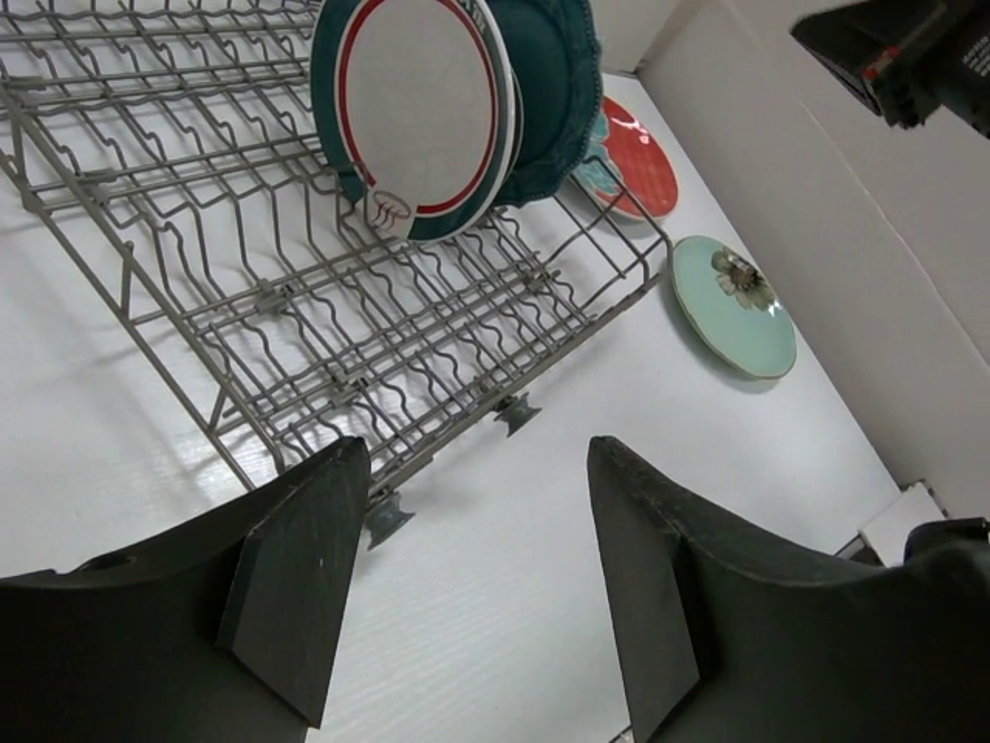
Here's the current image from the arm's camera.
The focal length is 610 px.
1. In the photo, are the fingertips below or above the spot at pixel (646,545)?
above
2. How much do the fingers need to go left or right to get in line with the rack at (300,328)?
left by 5.2 inches
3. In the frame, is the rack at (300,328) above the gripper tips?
yes
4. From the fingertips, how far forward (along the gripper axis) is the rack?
8.3 inches
